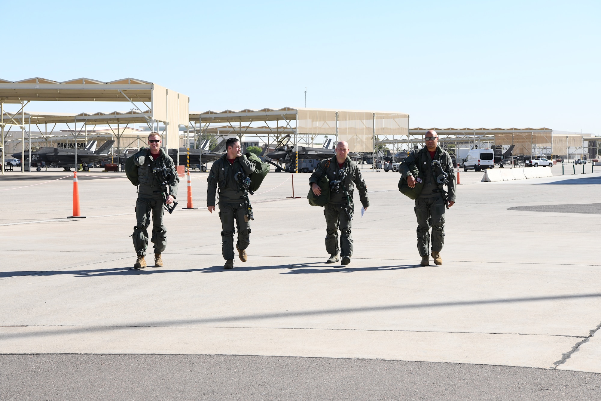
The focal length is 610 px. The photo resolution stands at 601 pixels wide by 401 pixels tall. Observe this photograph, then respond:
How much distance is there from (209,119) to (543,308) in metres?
62.5

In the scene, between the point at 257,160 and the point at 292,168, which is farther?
the point at 292,168

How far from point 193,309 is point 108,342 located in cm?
124

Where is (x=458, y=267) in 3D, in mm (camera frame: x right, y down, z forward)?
(2176, 919, 8469)

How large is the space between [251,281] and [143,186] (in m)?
2.30

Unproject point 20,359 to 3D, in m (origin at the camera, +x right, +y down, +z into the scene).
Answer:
(-2.11, 1.20, 4.63)

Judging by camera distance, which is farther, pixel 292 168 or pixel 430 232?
pixel 292 168

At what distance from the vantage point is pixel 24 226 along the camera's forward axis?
13.9 metres

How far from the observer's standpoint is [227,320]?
226 inches

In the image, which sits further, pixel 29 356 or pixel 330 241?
pixel 330 241

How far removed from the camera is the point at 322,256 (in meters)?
9.59

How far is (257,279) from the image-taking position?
7.71m

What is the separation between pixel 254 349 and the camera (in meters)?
4.85

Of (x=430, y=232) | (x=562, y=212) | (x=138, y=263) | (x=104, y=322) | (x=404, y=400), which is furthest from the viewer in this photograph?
(x=562, y=212)

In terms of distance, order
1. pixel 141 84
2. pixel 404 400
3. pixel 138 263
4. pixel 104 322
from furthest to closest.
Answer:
pixel 141 84
pixel 138 263
pixel 104 322
pixel 404 400

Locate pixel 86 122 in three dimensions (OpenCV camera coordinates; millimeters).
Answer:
(-25125, -9194, 72312)

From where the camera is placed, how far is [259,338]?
5.16m

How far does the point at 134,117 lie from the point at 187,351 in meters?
63.1

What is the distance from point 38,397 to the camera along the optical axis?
3.88 metres

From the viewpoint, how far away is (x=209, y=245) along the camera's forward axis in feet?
35.5

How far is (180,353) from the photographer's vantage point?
477 cm

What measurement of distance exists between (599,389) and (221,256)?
661 cm

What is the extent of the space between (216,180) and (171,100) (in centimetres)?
3520
